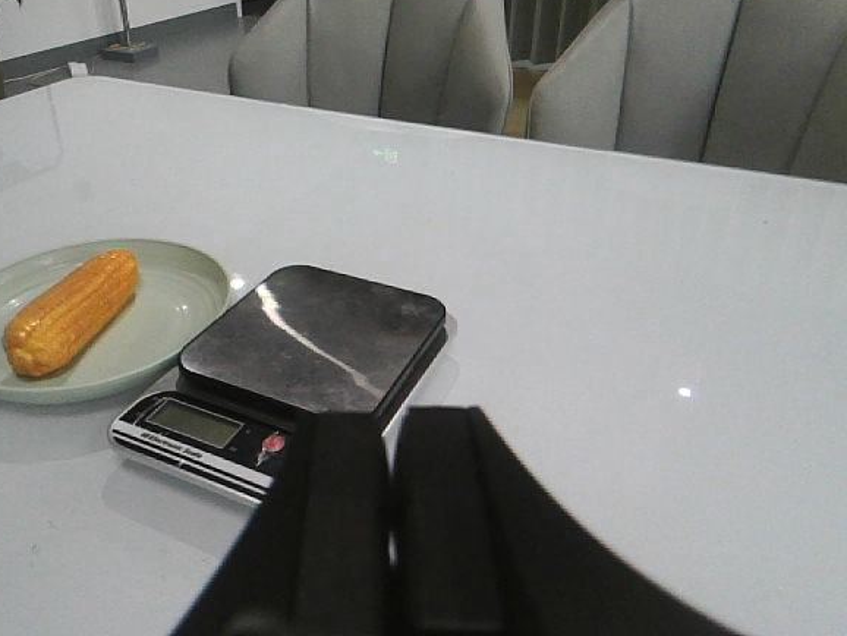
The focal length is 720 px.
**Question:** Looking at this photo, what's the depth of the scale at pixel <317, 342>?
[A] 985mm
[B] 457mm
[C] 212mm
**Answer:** [B] 457mm

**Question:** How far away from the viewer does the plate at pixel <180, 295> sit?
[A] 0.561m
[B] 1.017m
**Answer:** [A] 0.561m

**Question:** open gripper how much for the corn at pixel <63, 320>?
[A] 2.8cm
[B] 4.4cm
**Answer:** [B] 4.4cm

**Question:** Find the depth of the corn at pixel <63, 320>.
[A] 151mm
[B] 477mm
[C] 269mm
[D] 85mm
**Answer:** [B] 477mm

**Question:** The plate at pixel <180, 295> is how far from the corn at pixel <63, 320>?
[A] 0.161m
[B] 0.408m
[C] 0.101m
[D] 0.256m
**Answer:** [C] 0.101m

